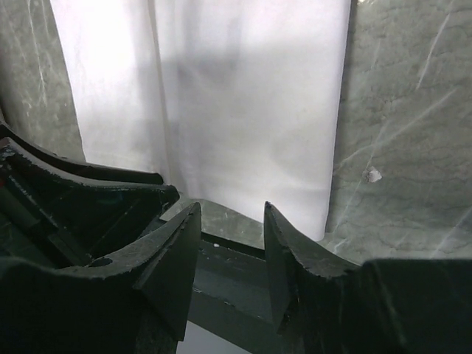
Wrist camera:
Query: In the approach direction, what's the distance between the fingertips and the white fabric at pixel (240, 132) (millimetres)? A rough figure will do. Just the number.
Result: 71
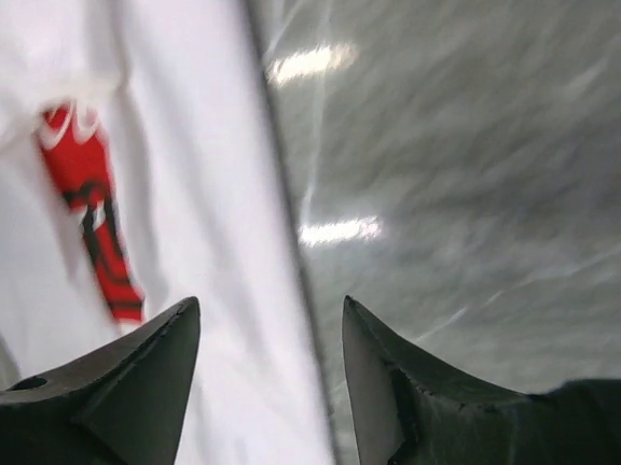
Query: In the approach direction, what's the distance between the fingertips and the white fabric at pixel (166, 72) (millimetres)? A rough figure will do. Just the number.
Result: 112
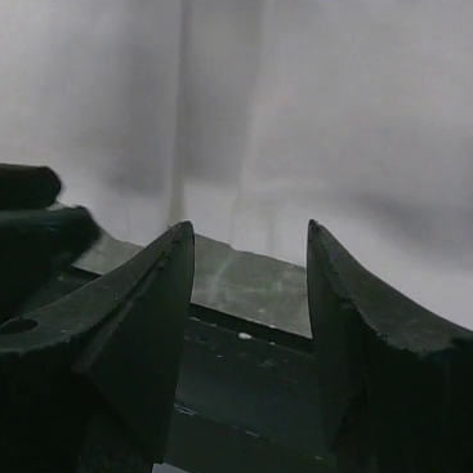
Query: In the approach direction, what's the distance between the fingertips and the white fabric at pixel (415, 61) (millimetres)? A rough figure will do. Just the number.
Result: 46
